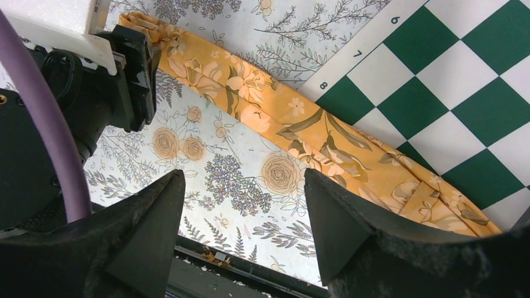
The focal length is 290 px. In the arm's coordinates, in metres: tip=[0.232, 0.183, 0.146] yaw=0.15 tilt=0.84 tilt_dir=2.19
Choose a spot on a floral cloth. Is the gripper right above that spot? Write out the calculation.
Floral cloth: at (367, 166)
Where the gripper would land: (310, 140)
Offset right in the image: about 0.049 m
Offset up in the image: about -0.019 m
Image right, in the arm's axes = (cos(yaw), sin(yaw)) = (cos(0.15), sin(0.15)) = (0.989, 0.149)
Image up, in the arm's axes = (-sin(yaw), cos(yaw)) = (-0.149, 0.989)
Move = offset right * image right + offset up * image up = 0.049 * (0.989, 0.149) + (-0.019) * (-0.149, 0.989) = (0.051, -0.011) m
New position = tip + move = (0.232, 0.183) + (0.051, -0.011) = (0.283, 0.172) m
Length of the move = sqrt(0.051^2 + (-0.011)^2) = 0.052 m
Lined up (within 0.02 m)? 0.052 >= 0.02, so no
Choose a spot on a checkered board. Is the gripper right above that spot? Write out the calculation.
Checkered board: at (425, 80)
Where the gripper would land: (310, 140)
Offset right in the image: about 0.087 m
Offset up in the image: about 0.052 m
Image right, in the arm's axes = (cos(yaw), sin(yaw)) = (cos(0.15), sin(0.15)) = (0.989, 0.149)
Image up, in the arm's axes = (-sin(yaw), cos(yaw)) = (-0.149, 0.989)
Move = offset right * image right + offset up * image up = 0.087 * (0.989, 0.149) + 0.052 * (-0.149, 0.989) = (0.078, 0.064) m
New position = tip + move = (0.232, 0.183) + (0.078, 0.064) = (0.310, 0.247) m
Length of the move = sqrt(0.078^2 + 0.064^2) = 0.101 m
Lined up (within 0.02 m)? 0.101 >= 0.02, so no
